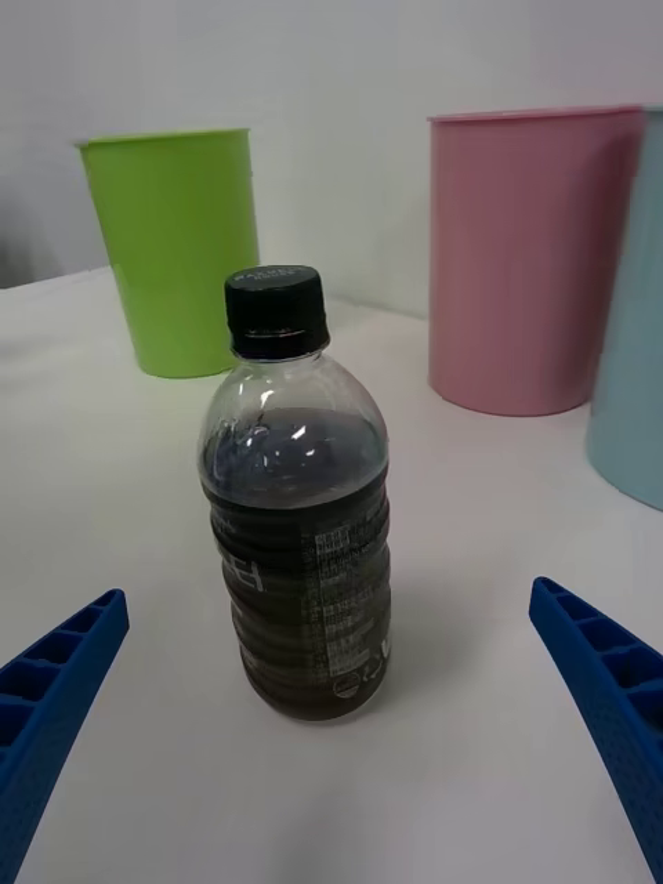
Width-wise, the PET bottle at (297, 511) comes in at 6.3 centimeters.
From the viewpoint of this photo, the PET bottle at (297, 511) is 17.3 centimeters away.
